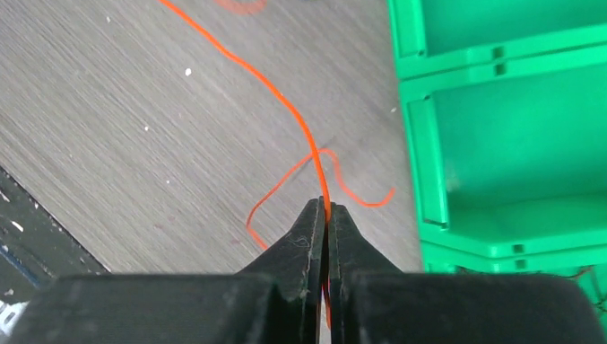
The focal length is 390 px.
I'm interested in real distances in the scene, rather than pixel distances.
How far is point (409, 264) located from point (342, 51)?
187 millimetres

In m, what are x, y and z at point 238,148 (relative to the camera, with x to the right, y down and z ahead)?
(-0.055, -0.020, 0.336)

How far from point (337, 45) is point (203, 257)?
0.721ft

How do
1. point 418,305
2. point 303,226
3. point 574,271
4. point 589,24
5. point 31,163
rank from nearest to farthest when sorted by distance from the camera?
point 418,305 < point 303,226 < point 589,24 < point 574,271 < point 31,163

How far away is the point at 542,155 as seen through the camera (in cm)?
29.1

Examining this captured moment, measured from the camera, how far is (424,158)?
27.4 cm

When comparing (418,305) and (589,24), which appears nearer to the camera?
(418,305)

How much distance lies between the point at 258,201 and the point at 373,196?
99 millimetres

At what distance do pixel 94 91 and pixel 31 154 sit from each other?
0.088 m

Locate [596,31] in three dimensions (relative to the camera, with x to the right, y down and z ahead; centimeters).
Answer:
(16.8, -8.0, 20.6)

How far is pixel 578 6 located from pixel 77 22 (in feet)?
1.323

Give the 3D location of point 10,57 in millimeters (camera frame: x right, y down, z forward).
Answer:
(-256, -100, 357)

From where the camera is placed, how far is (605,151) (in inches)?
11.13

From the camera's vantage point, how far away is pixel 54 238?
38.1 centimetres

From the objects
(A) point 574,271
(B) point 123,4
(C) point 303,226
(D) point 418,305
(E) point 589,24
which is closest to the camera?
(D) point 418,305

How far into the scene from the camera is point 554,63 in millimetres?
212

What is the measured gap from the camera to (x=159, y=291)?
0.035 metres

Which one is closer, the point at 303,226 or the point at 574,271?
the point at 303,226

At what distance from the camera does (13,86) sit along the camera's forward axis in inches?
14.22

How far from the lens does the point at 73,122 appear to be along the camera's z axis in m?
0.357

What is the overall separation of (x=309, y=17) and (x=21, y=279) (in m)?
0.365

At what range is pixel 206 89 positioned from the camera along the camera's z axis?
332 millimetres

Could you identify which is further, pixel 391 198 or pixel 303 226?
pixel 391 198
